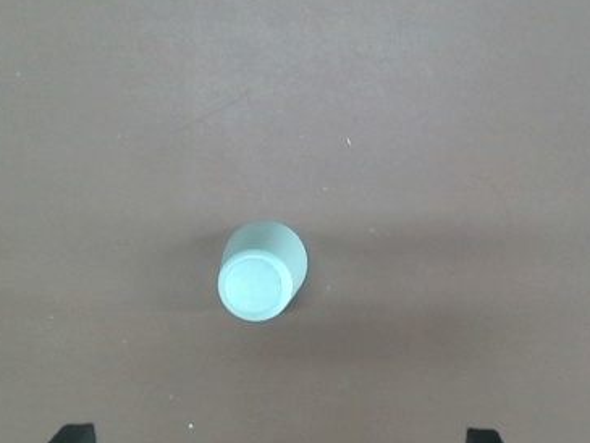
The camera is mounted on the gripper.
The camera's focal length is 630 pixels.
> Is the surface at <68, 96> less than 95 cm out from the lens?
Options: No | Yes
Yes
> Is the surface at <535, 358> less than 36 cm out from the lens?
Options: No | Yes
No
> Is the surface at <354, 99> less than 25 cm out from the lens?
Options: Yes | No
No
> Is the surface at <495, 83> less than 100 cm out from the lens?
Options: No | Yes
Yes
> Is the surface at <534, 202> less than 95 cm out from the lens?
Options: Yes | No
Yes
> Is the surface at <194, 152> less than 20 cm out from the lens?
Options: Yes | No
No
